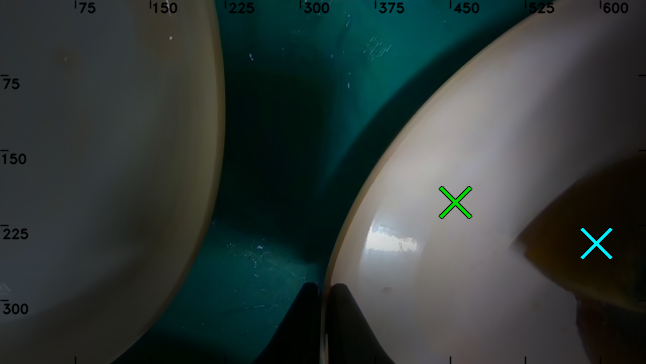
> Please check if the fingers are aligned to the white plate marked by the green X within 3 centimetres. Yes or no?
No
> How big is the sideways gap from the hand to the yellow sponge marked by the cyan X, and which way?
Estimate: 8.7 centimetres right.
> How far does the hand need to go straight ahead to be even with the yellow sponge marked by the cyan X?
Still 1.4 centimetres.
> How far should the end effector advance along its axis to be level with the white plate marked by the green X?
That'd be 1.9 centimetres.
